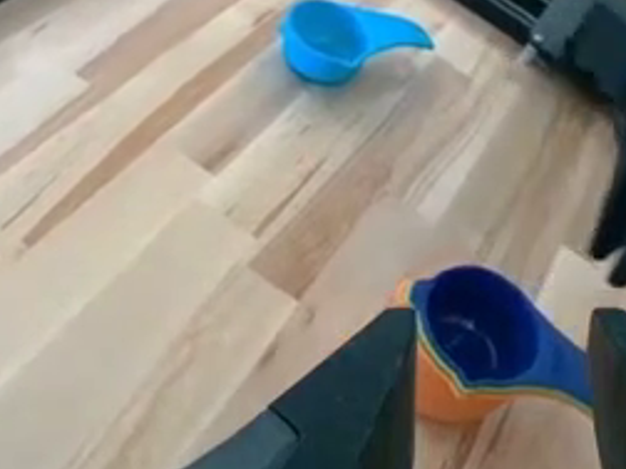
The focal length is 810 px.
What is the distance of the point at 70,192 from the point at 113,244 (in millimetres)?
42

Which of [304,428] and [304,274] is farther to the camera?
[304,274]

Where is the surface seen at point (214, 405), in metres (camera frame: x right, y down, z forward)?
(-0.050, 0.090, 0.442)

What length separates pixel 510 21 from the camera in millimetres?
730

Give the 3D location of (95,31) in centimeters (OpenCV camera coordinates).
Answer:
(-14.5, -13.9, 57.1)

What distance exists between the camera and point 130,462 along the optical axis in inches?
16.24

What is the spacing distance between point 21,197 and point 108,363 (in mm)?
113

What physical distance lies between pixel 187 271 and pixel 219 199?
0.059 metres

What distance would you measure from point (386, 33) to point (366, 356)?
562 millimetres

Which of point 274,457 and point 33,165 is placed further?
point 33,165

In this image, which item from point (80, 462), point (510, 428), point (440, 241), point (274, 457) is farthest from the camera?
point (440, 241)

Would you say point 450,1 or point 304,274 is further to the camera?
point 450,1

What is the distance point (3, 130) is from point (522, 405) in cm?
35.4

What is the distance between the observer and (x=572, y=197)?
62.9 cm

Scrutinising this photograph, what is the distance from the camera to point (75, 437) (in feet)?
1.351

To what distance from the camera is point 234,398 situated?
0.446 meters

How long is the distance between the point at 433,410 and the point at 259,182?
186 mm

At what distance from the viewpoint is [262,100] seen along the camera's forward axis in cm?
58.4

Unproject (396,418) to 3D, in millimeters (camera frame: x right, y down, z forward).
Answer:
(9, 19, 82)

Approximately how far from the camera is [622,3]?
1.090ft

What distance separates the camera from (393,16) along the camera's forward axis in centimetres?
63.9

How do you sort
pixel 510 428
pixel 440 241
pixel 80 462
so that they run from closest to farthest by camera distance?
pixel 80 462
pixel 510 428
pixel 440 241

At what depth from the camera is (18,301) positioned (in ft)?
1.456
